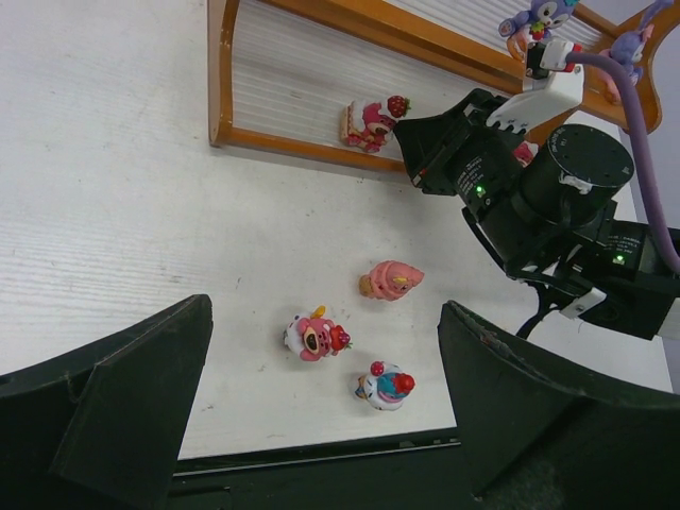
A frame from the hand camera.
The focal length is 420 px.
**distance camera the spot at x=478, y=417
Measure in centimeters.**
10.6 centimeters.

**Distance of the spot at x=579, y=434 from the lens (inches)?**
2.4 inches.

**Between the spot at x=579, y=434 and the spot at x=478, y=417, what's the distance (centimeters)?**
Somewhere around 4.7 centimeters.

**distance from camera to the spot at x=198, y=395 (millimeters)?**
326 millimeters from the camera.

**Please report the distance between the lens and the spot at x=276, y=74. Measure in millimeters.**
That's 430 millimeters.

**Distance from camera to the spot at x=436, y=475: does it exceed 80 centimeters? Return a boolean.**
false

